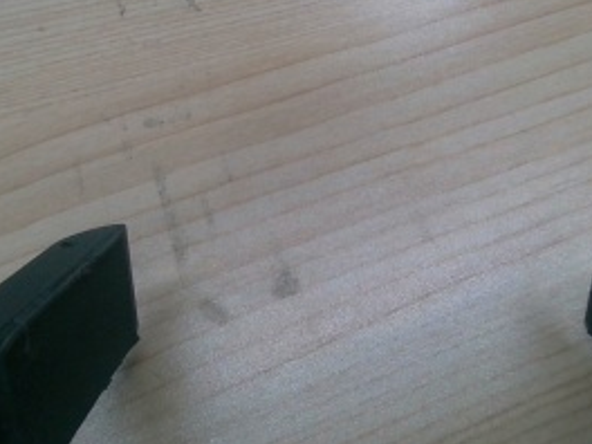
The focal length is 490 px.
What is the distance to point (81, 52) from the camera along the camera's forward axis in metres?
0.143

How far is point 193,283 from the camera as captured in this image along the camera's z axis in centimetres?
11.2

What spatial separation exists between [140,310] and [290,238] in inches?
1.48

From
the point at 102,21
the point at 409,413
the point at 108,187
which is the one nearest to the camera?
the point at 409,413

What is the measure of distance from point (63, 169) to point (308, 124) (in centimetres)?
6.4

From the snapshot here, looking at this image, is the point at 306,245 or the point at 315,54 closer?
the point at 306,245

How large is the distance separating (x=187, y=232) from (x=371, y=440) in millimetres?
62

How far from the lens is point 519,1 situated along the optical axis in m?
0.149

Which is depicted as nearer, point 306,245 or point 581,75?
point 306,245

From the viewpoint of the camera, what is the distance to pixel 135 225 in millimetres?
119

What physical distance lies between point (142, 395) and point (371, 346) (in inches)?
1.93

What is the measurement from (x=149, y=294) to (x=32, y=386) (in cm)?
4.9

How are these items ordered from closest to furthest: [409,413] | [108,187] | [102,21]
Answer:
[409,413] → [108,187] → [102,21]

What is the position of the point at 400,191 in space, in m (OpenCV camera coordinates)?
(0.026, -0.008, 0.120)

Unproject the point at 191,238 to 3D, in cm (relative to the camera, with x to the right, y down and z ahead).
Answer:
(-2.5, 0.4, 11.7)

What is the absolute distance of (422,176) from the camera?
0.401ft

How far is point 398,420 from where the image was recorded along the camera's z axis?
0.099 meters

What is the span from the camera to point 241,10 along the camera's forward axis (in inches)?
5.86

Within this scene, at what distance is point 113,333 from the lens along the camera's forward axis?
0.269ft

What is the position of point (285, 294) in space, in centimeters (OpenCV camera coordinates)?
(-0.2, 1.6, 11.1)

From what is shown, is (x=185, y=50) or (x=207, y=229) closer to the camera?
(x=207, y=229)

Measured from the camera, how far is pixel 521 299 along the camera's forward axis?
107 millimetres

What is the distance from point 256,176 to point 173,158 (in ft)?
0.073
